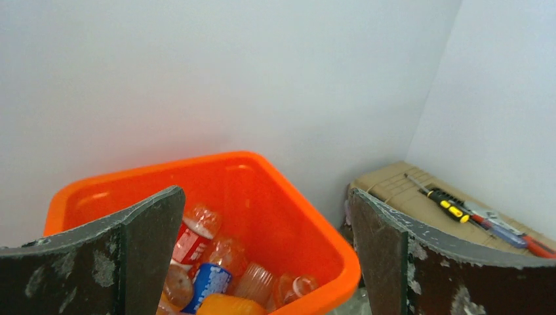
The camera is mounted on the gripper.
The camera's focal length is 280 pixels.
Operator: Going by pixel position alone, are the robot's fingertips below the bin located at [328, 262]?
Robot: No.
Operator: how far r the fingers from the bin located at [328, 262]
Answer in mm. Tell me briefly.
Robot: The distance from the fingertips to the bin located at [328, 262] is 225 millimeters.
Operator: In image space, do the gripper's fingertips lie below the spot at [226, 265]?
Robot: No.
